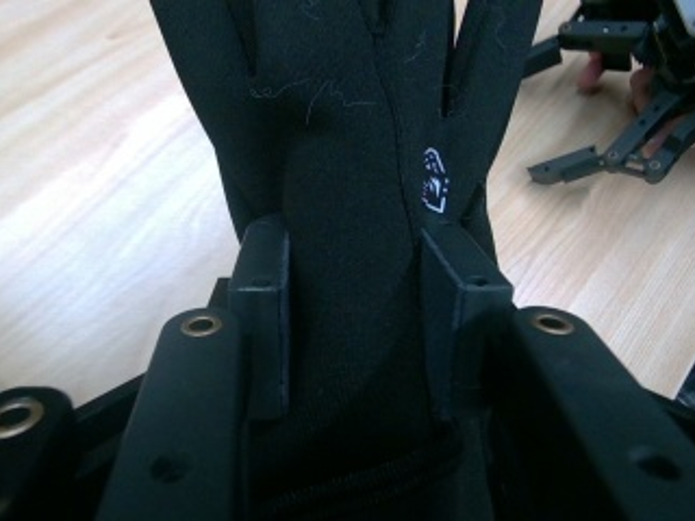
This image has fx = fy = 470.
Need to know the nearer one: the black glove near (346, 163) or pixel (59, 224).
the black glove near (346, 163)
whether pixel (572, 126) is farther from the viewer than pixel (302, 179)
yes
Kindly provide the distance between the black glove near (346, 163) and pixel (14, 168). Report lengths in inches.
about 10.1 in
